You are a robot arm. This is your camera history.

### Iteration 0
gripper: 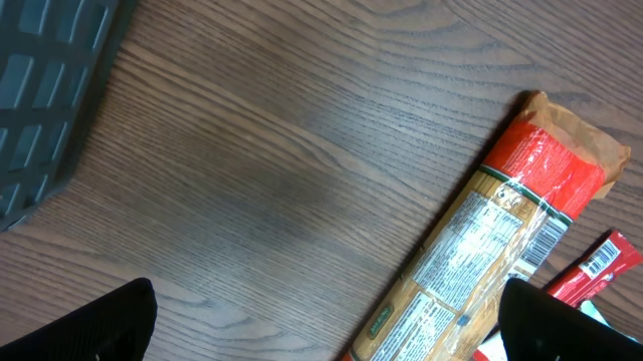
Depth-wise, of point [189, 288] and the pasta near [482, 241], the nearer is the pasta near [482, 241].

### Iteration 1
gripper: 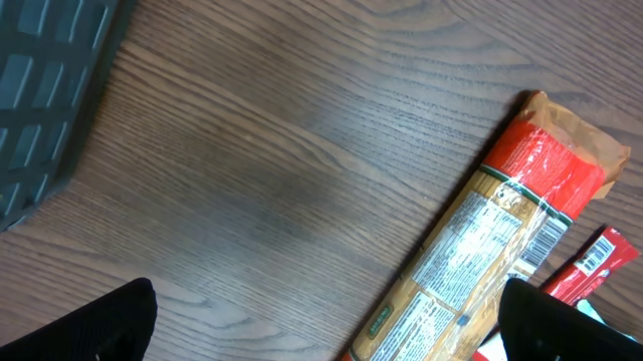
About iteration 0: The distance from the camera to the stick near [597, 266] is 26.5 cm.

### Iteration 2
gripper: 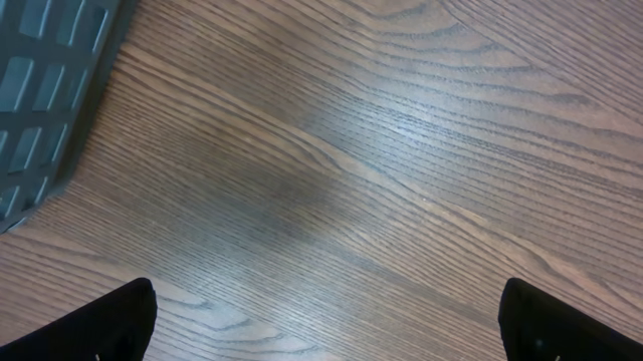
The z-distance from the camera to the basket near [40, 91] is 16.0 cm.
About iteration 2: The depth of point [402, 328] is 28.3 cm.
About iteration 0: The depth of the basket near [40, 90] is 16.3 cm.
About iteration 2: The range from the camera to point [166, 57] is 23.5 cm.
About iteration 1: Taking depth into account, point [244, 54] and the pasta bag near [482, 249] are 22.3 cm apart.
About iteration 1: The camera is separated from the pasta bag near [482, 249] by 23.4 cm.
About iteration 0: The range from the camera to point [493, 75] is 24.2 cm.
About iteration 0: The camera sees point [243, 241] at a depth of 26.2 cm.
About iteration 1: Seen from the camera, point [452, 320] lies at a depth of 24.3 cm.
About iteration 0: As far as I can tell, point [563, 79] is 24.5 cm from the camera.
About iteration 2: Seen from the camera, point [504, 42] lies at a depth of 24.2 cm.
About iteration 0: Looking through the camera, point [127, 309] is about 8.3 cm away.
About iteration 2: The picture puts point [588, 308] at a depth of 28.5 cm.
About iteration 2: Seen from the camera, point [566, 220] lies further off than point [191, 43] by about 3.6 cm.
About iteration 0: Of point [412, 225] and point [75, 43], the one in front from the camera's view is point [75, 43].
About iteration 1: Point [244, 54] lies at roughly 23.4 cm from the camera.
